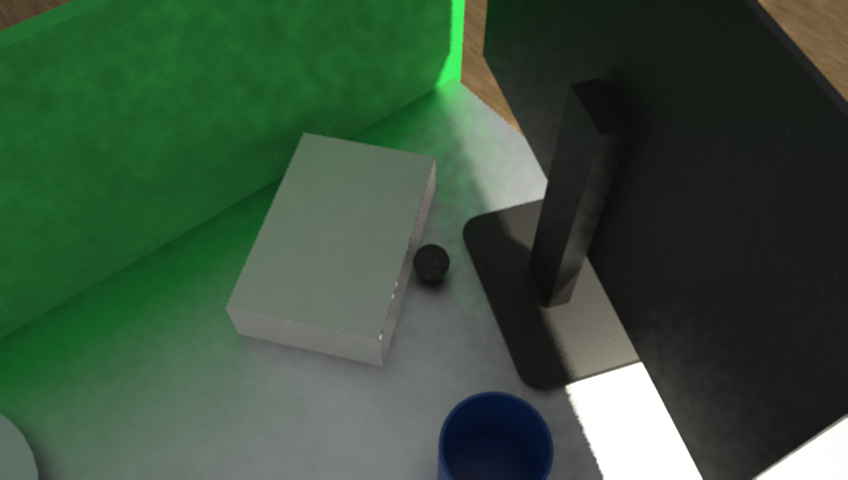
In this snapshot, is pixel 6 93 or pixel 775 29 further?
pixel 6 93

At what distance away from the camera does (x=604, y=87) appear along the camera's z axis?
0.541 meters

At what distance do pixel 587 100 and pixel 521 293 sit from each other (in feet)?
0.890

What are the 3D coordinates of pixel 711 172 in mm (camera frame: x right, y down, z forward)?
(179, -42, 436)

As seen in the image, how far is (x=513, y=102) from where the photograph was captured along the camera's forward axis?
75.9cm

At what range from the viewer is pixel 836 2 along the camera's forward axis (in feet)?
6.637

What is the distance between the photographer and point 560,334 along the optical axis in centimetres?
72.2

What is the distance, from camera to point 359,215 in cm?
74.5

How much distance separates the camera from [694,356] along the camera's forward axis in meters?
0.515

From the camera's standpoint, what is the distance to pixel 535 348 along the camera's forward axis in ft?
2.341

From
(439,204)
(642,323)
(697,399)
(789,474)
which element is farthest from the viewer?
(439,204)

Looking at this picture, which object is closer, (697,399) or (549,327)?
(697,399)

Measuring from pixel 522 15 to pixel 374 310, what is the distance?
318 millimetres

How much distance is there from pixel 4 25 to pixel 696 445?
2141 mm

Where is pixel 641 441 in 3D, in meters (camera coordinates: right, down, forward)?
(0.208, 0.193, 0.671)

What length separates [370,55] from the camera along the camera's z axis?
2.649 feet

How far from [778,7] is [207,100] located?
1878 millimetres

